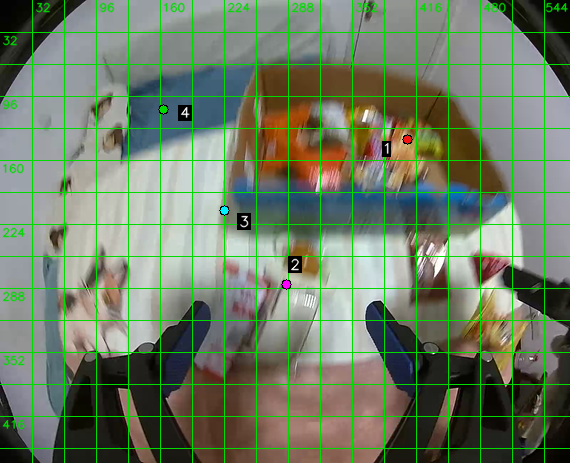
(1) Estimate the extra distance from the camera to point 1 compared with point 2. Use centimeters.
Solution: Roughly 3.9 centimeters farther from the camera.
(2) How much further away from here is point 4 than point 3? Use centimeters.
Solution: I'd say 58.2 centimeters.
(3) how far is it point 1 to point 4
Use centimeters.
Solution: ~112.0 centimeters
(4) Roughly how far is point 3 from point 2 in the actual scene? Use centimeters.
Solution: It's about 11.4 centimeters.
